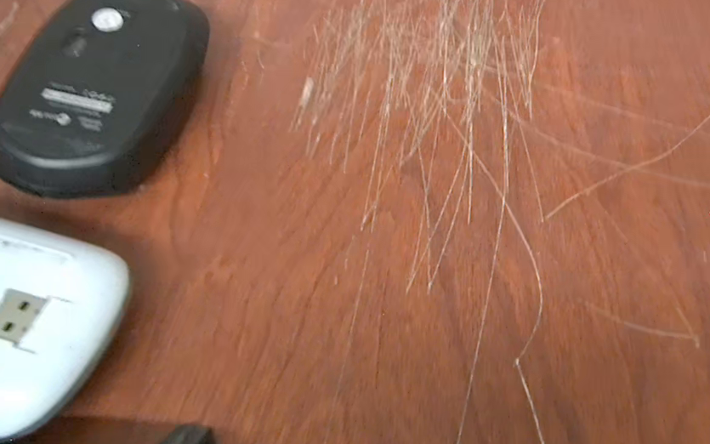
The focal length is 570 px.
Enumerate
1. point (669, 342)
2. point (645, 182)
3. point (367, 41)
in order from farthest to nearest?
1. point (367, 41)
2. point (645, 182)
3. point (669, 342)

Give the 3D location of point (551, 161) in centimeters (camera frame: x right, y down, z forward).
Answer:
(8.5, -2.4, 23.5)

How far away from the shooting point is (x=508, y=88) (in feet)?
0.853

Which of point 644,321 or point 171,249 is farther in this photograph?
point 171,249

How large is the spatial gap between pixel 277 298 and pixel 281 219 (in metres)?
0.031

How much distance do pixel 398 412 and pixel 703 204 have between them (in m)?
0.147

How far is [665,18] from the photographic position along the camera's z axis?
0.286 meters

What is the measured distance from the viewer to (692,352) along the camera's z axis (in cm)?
18.8

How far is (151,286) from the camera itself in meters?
0.222

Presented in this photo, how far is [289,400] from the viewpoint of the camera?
0.641ft

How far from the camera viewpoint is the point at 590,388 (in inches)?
7.35

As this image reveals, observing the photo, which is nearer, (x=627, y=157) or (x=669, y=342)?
(x=669, y=342)

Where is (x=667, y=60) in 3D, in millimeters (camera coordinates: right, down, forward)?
(162, -78, 265)

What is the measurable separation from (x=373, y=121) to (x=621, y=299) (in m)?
0.124

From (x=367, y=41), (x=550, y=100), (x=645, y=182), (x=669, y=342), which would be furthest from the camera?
(x=367, y=41)

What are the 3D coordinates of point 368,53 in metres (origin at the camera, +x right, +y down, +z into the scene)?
(0.007, -0.077, 0.277)

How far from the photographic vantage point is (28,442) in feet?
0.667

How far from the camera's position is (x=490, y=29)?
283mm

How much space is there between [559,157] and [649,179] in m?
0.040

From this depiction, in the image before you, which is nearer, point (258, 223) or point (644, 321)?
point (644, 321)

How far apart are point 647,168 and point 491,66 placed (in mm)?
88

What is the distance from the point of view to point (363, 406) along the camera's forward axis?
0.192 m
